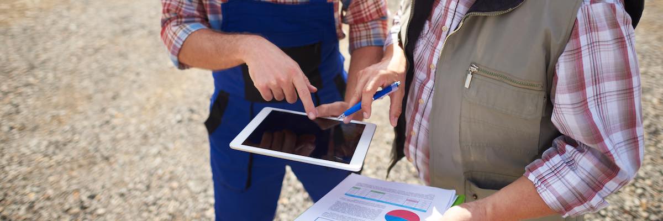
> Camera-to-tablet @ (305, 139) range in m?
Approximately 0.971m.
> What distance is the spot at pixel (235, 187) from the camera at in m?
Approximately 1.196m.
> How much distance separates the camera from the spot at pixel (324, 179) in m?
Approximately 1.216m.
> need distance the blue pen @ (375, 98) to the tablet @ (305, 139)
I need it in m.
Approximately 0.136m.
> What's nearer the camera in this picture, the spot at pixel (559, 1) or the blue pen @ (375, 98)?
The spot at pixel (559, 1).
